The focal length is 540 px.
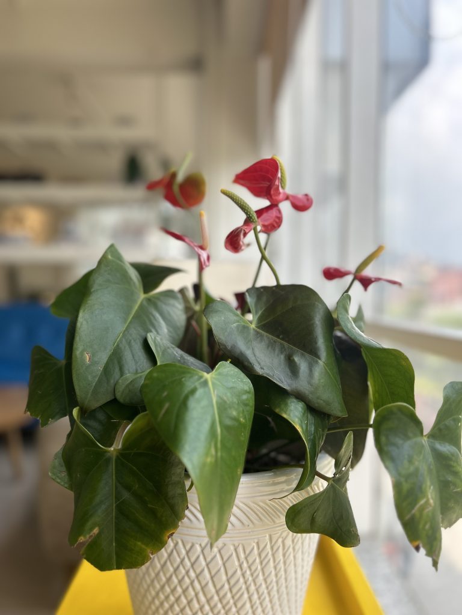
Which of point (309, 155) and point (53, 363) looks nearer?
point (53, 363)

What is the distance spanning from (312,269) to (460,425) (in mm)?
1863

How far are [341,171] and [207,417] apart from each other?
144 cm

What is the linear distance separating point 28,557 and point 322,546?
1.57 meters

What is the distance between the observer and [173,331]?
0.47m

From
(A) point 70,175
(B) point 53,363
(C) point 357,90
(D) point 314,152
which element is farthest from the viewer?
(A) point 70,175

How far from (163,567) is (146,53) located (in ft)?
13.0

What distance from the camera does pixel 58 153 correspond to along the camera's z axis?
542cm

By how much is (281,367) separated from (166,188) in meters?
0.26

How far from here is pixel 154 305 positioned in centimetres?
46

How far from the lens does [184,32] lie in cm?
384

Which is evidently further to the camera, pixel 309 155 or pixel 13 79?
pixel 13 79

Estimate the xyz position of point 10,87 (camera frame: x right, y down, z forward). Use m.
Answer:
(-2.05, -2.04, 5.00)

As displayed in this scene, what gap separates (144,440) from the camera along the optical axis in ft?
1.20

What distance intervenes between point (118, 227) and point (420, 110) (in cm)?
308

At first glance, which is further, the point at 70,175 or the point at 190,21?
the point at 70,175

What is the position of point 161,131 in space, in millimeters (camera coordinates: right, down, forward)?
(-490, -1240, 3797)

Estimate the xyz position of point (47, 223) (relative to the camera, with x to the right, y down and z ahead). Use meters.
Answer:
(-1.72, -0.79, 5.04)

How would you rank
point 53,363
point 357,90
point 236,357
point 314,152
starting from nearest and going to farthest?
point 236,357 → point 53,363 → point 357,90 → point 314,152

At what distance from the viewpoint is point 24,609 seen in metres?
1.60

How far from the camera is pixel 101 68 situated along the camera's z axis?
3732 millimetres

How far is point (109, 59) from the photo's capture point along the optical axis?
12.2ft

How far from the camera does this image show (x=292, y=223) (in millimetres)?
2785
